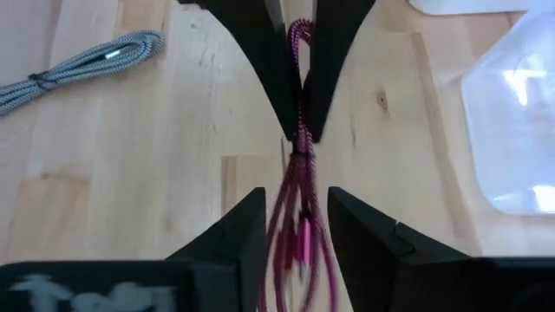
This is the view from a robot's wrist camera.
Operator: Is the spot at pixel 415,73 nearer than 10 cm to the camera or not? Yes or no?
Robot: No
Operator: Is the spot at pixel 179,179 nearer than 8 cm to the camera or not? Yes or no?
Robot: No
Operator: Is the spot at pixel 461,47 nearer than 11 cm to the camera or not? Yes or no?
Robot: No
